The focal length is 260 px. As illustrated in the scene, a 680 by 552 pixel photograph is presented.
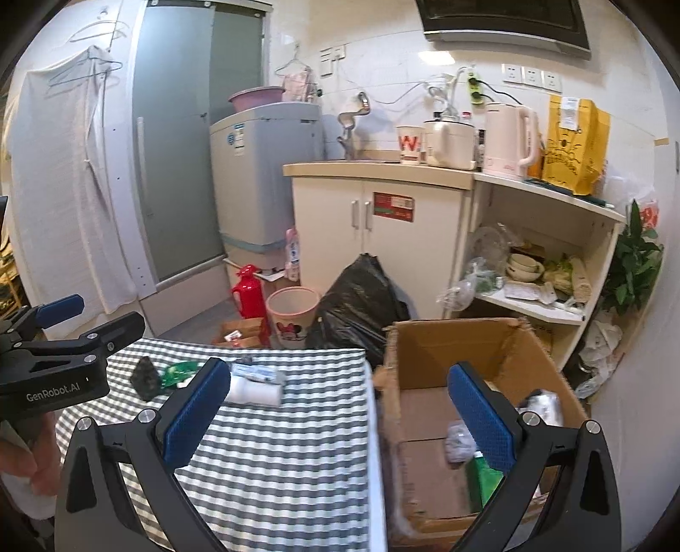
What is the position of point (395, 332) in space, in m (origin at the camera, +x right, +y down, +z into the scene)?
(0.074, 0.062, 0.338)

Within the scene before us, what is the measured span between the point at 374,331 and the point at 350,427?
548 mm

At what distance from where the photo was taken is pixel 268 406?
0.35 metres

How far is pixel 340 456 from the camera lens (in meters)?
0.27

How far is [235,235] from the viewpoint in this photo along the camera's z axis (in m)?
1.25

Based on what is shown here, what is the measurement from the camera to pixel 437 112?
33.74 inches

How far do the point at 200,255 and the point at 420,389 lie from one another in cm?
138.7

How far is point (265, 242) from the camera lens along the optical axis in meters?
1.15

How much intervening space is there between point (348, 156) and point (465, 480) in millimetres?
1241

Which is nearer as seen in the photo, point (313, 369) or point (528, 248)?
point (313, 369)

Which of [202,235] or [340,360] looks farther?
[202,235]

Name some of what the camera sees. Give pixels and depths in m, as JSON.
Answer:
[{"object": "cardboard box", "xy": [450, 344], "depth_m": 0.365}]

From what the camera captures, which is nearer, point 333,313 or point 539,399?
point 539,399

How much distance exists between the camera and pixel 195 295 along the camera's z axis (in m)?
1.39

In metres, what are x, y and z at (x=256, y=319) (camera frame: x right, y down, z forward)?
(-0.326, 0.134, 0.987)

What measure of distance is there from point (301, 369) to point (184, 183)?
1257 millimetres

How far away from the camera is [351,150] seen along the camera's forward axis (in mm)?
1104

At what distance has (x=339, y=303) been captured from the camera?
917mm
